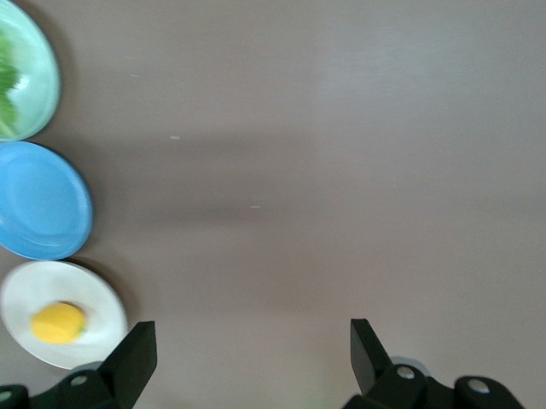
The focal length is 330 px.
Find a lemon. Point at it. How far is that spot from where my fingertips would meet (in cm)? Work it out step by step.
Where the fingertips would meet: at (253, 325), depth ≈ 16.4 cm
Lemon: at (59, 322), depth ≈ 54.2 cm
Forward = object depth − fingertip depth = 54.2 − 16.4 = 37.8 cm
Right of the fingertips ≈ -34.7 cm
Down from the fingertips ≈ 13.4 cm
Straight-line distance = √(forward² + right² + down²) = √(37.8² + (-34.7)² + 13.4²) = 53.0 cm
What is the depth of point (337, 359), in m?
0.580
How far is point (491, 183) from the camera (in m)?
0.466
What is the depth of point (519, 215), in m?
0.476
